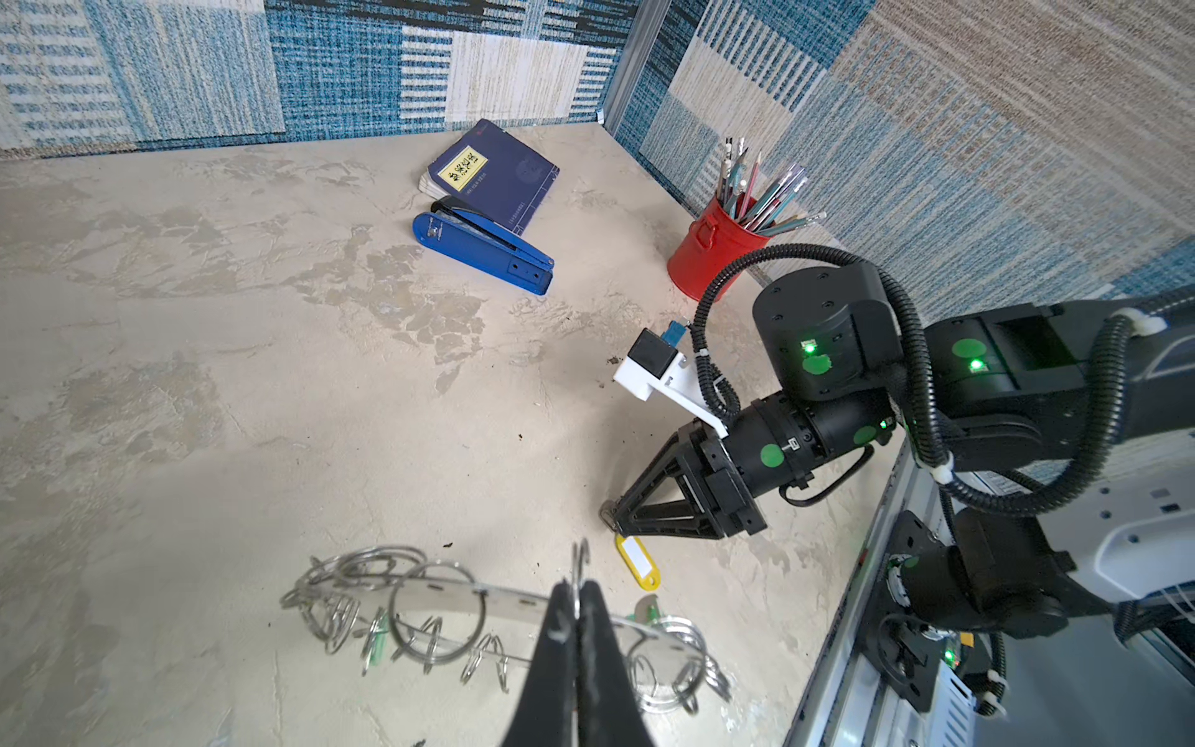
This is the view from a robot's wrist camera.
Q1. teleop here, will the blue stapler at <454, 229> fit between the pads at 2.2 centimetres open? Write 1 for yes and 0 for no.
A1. 0

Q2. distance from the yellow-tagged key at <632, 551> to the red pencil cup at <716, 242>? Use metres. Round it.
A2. 0.37 metres

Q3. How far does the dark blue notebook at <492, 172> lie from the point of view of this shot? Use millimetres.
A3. 555 millimetres

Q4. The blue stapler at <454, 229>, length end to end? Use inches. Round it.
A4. 6 inches

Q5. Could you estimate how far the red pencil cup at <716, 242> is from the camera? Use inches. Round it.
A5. 21 inches

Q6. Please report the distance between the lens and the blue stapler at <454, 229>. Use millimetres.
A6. 446 millimetres

